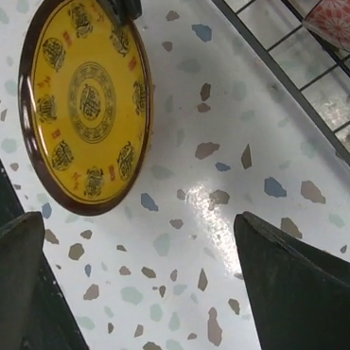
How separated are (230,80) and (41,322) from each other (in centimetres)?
28.6

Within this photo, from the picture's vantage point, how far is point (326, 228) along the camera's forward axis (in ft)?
0.92

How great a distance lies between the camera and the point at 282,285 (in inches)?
4.18

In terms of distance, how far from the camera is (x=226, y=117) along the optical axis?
29.8 cm

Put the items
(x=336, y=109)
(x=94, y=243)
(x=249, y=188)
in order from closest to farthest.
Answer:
(x=336, y=109) < (x=249, y=188) < (x=94, y=243)

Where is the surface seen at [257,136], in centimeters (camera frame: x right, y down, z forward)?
(6.3, -2.9, 29.1)

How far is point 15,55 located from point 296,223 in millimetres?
303

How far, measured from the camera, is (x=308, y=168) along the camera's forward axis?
0.28 metres

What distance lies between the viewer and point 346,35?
0.20 meters

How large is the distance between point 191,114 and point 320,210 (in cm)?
12.2

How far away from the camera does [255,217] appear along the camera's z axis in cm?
13.9

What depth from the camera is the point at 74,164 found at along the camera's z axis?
26.9cm

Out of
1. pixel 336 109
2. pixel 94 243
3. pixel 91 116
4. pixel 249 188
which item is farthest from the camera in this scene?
pixel 94 243

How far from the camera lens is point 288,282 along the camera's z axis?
102 millimetres

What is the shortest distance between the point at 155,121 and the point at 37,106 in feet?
0.32

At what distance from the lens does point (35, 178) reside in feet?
1.17

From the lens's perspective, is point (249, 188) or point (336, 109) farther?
point (249, 188)

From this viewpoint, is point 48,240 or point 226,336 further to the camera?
point 48,240

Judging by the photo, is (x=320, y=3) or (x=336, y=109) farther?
(x=336, y=109)

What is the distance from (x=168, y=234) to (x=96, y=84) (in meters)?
0.14

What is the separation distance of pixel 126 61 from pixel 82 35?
4.8 cm

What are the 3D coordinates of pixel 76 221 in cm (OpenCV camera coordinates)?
(-9.2, 4.4, 34.3)

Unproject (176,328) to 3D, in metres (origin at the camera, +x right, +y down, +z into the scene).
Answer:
(0.001, 0.131, 0.317)
